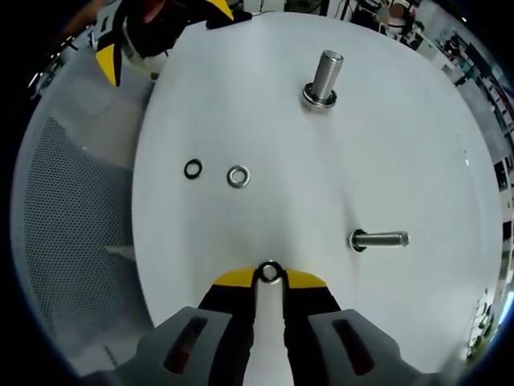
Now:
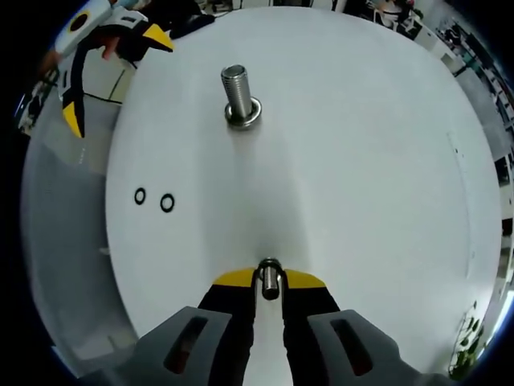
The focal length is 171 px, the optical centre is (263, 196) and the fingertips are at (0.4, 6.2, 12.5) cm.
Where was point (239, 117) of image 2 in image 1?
[318, 99]
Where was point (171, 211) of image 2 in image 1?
[241, 186]
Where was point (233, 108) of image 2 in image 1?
[315, 90]
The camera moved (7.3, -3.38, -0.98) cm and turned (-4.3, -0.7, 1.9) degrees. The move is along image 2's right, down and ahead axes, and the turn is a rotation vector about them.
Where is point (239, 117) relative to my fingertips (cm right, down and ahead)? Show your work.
Match in image 1: (318, 99)
Lens distortion: too large to triangulate
Depth ≈ 14.3 cm
Right of the camera ≈ -2.2 cm
Down from the camera ≈ -7.3 cm
Offset = (right, down, depth) - fingertips = (-2.2, -7.3, 14.3) - (0.4, 6.2, 12.5) = (-2.6, -13.5, 1.8) cm
Would closing now pinch that exact spot? no
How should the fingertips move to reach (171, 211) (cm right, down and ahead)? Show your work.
Match in image 1: (241, 186)
Lens distortion: too large to triangulate
Depth ≈ 14.8 cm
Right of the camera ≈ -8.9 cm
Down from the camera ≈ 1.4 cm
Offset = (right, down, depth) - fingertips = (-8.9, 1.4, 14.8) - (0.4, 6.2, 12.5) = (-9.3, -4.8, 2.3) cm
Would closing now pinch that exact spot? no
